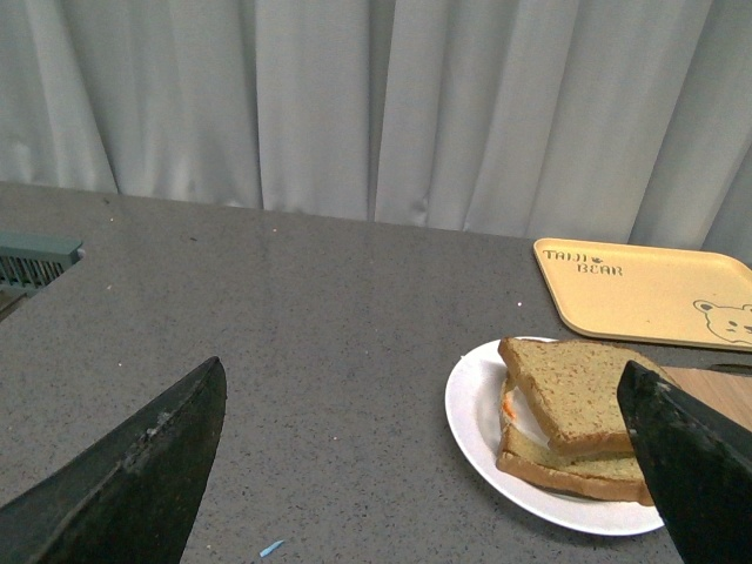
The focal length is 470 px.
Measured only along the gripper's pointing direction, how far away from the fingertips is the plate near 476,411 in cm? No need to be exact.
Estimated 22 cm.

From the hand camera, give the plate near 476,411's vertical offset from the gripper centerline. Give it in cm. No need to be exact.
Should be 23 cm down.

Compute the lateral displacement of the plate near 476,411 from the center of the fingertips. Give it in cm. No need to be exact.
Maybe 8 cm to the right.

